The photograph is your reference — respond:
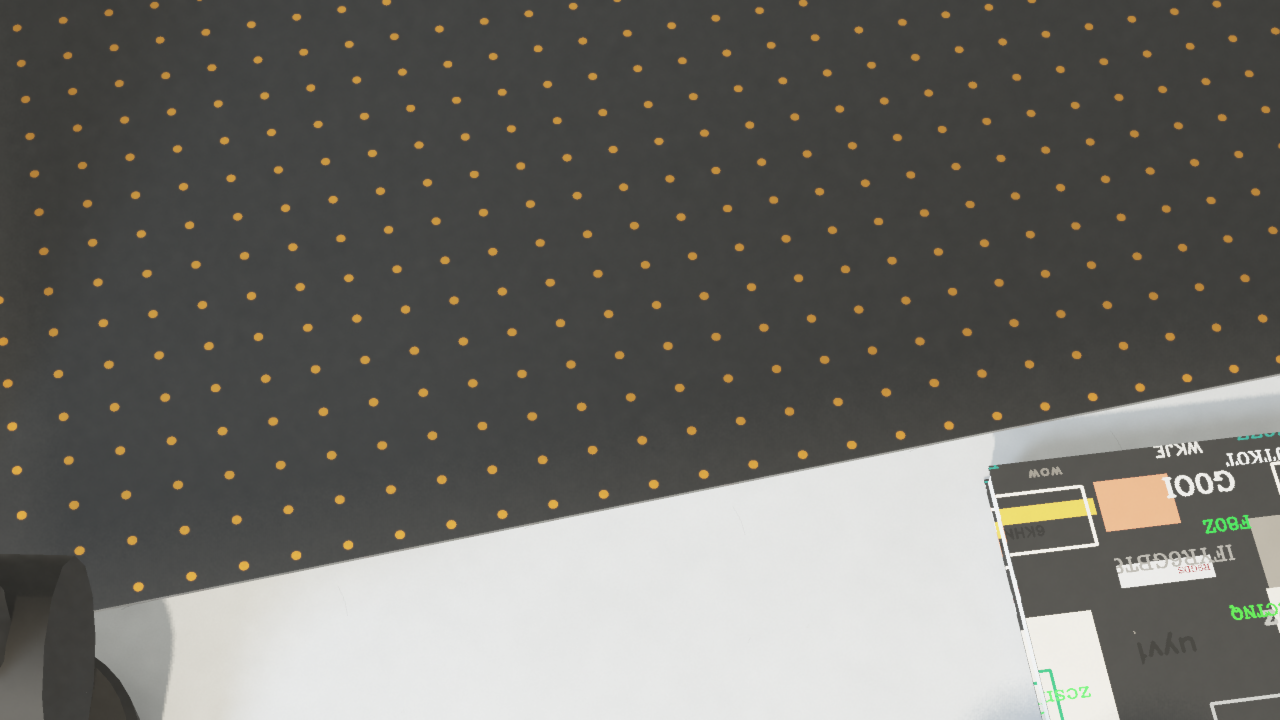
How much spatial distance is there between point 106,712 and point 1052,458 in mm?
426

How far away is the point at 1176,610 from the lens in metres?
0.991

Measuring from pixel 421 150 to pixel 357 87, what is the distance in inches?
3.83

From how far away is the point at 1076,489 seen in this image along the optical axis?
3.350ft

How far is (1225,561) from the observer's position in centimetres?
100.4

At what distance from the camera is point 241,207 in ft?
6.894

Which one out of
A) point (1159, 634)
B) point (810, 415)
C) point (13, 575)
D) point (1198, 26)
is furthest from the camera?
point (1198, 26)

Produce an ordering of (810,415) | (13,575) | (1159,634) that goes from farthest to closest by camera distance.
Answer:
(810,415), (1159,634), (13,575)

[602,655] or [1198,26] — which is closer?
[602,655]

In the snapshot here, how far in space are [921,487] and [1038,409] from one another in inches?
39.14

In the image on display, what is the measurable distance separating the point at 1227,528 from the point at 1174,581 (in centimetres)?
3.7

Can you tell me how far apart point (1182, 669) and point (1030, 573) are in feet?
0.249

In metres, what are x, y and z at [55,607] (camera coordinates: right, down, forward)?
(-0.211, 0.089, 0.826)

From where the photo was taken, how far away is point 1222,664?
97.9 centimetres

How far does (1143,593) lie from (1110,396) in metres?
1.039

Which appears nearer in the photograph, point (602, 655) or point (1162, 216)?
point (602, 655)

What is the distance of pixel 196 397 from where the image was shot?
1997mm

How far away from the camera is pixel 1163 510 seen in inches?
40.01

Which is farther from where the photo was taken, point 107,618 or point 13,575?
point 107,618

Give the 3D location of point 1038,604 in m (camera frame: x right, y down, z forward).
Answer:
(0.173, 0.106, 0.992)

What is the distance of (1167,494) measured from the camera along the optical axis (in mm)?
1020

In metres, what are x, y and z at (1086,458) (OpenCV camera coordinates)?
(0.201, 0.044, 1.029)

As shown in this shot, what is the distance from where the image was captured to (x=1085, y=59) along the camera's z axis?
7.237 feet
